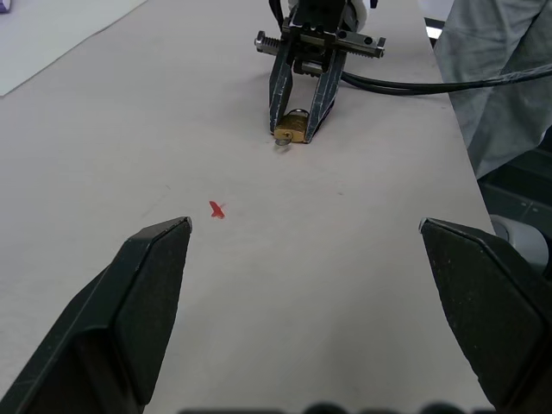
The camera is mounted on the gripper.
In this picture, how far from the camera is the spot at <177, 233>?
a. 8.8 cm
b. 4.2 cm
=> a
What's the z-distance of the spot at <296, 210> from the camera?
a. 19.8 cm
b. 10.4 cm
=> a
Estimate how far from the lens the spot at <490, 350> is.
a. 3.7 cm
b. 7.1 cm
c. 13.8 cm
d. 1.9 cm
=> b
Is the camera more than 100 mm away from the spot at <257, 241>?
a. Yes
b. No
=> a
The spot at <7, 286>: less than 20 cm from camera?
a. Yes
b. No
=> a
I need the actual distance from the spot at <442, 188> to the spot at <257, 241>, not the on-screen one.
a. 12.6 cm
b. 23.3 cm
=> a
